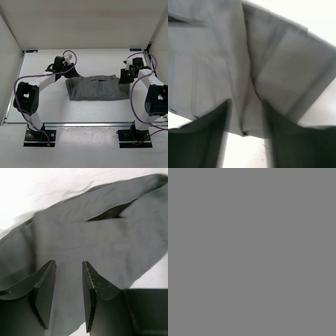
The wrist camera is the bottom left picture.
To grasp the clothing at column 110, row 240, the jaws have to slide right.
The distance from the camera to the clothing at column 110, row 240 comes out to 31.6 cm.
